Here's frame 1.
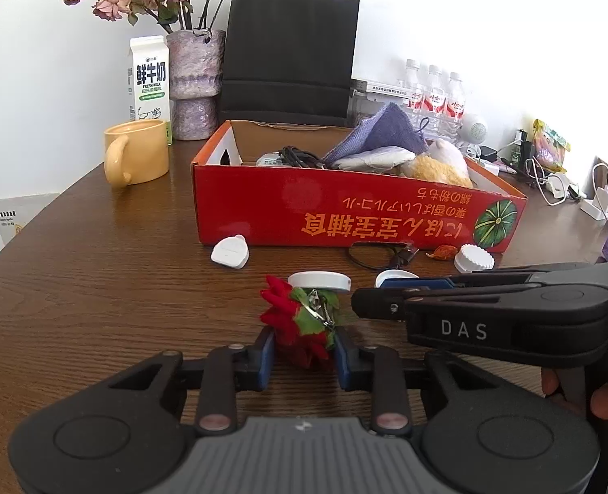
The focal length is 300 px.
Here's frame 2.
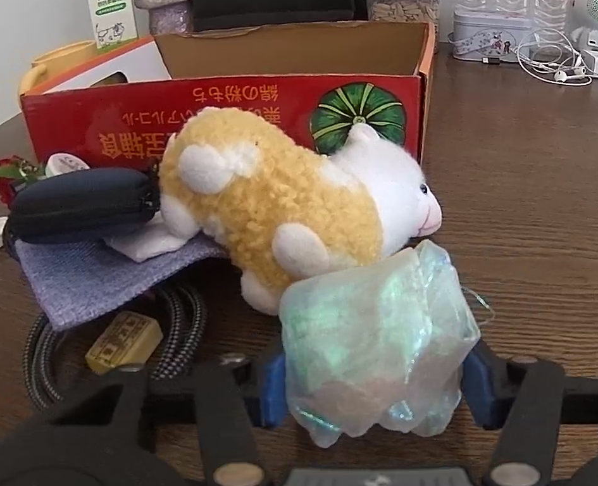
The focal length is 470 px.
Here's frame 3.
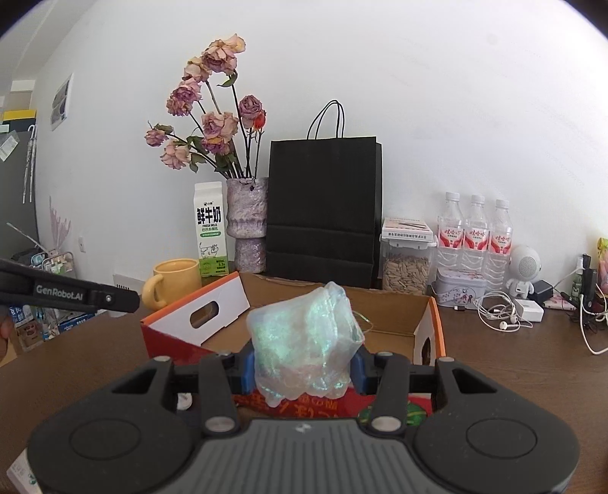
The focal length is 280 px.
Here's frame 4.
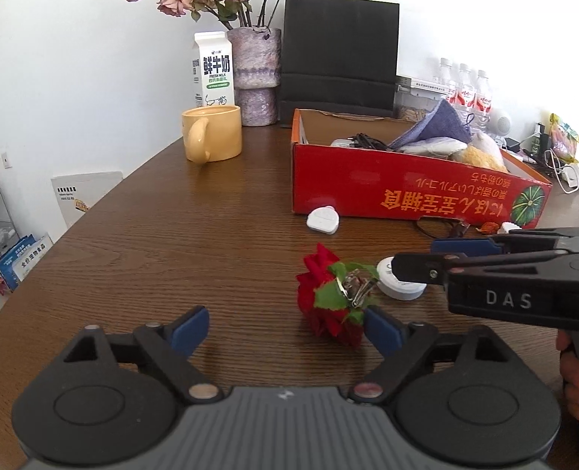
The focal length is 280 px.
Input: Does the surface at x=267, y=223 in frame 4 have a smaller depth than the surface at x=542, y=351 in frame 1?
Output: Nope
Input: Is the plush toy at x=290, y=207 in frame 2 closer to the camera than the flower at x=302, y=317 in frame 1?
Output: Nope
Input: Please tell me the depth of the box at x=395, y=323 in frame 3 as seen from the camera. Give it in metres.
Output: 0.416
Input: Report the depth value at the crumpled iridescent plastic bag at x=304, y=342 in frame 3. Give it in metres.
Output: 0.116
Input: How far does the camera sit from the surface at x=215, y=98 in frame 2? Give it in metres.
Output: 0.291
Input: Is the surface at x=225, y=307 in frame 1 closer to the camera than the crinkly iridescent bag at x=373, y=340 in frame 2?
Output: Nope
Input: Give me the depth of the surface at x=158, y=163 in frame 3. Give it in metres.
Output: 0.882
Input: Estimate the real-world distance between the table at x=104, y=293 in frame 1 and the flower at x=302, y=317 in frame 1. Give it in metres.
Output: 0.159
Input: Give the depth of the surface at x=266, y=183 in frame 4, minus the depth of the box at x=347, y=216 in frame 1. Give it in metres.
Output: 0.102
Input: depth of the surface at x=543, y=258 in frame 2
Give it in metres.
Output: 0.219
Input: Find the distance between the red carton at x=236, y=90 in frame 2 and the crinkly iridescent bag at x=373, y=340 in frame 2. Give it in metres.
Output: 0.216
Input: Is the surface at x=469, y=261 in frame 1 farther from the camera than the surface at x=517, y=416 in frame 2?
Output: Yep
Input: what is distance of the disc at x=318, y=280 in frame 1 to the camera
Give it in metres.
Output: 0.155
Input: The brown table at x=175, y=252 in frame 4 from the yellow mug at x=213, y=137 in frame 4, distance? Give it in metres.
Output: 0.229
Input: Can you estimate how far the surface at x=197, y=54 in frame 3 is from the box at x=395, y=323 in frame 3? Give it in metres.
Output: 1.018
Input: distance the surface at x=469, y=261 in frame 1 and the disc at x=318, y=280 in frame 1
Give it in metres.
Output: 0.170
